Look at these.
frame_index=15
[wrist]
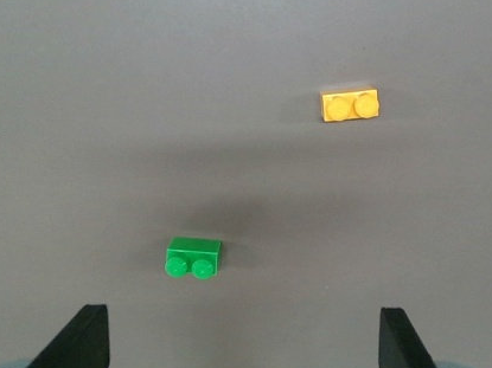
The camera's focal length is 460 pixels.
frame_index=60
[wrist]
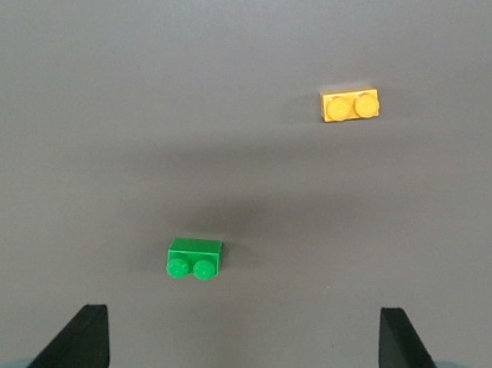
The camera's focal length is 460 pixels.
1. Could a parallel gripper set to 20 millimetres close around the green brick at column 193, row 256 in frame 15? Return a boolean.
false
